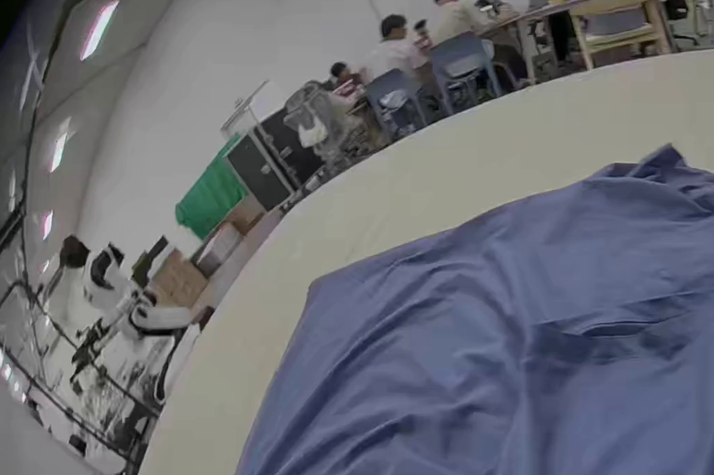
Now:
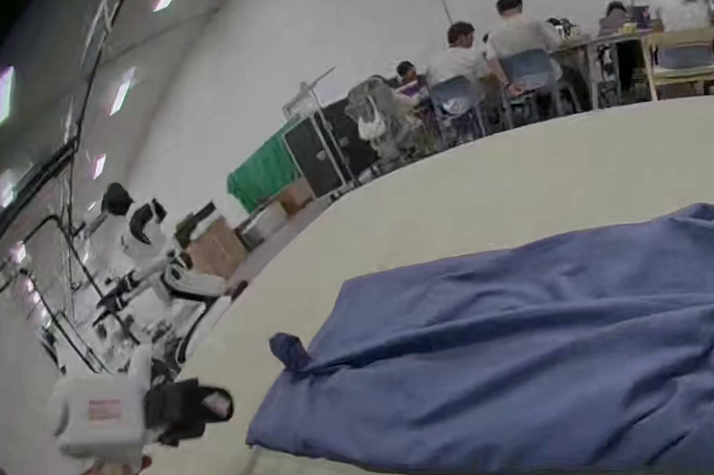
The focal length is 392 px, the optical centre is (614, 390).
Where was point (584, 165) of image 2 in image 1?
[517, 143]
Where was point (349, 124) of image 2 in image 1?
[290, 134]
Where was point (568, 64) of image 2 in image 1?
[500, 42]
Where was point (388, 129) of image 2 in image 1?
[329, 133]
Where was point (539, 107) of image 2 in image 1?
[477, 89]
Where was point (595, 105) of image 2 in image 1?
[532, 80]
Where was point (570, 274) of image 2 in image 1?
[504, 239]
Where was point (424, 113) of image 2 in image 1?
[362, 112]
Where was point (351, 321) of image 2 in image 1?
[322, 316]
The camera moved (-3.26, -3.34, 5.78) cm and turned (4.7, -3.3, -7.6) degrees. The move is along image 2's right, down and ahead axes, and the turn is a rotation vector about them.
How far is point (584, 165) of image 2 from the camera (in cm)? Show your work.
Match in image 1: (517, 143)
Lens distortion: too large to triangulate
Depth by eye ≈ 62.3 cm
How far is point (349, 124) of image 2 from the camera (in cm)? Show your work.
Match in image 1: (290, 134)
Lens distortion: too large to triangulate
Depth by eye ≈ 372.6 cm
